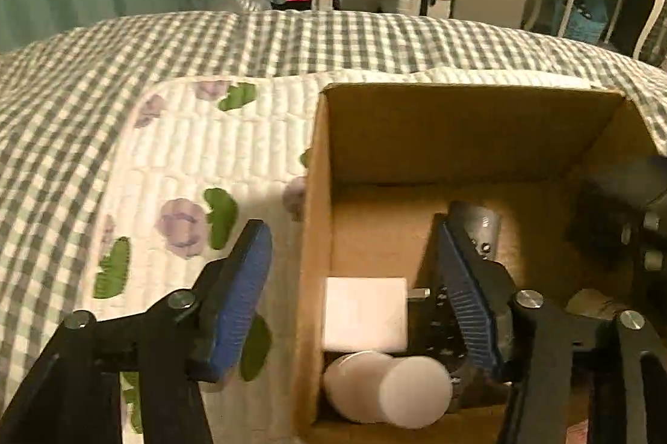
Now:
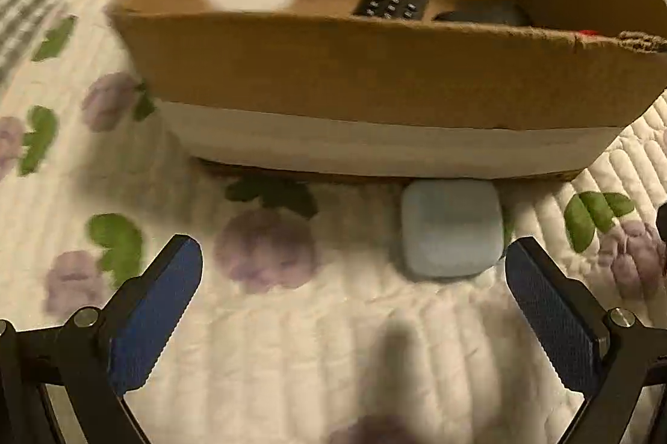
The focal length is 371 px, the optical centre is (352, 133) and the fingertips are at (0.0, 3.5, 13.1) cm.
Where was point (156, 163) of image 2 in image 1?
[273, 421]
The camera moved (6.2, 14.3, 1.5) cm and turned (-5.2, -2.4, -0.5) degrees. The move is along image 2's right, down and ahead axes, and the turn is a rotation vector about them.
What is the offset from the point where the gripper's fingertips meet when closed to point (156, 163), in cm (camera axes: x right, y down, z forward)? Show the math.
In image 1: (273, 421)
Lens distortion: too large to triangulate
Depth by eye ≈ 17.4 cm
Right of the camera ≈ -10.2 cm
Down from the camera ≈ 1.5 cm
From the fingertips = (right, down, depth) - fingertips = (-10.2, 1.5, 17.4) - (0.0, 3.5, 13.1) = (-10.2, -2.0, 4.3) cm
Would closing now pinch that exact spot? no
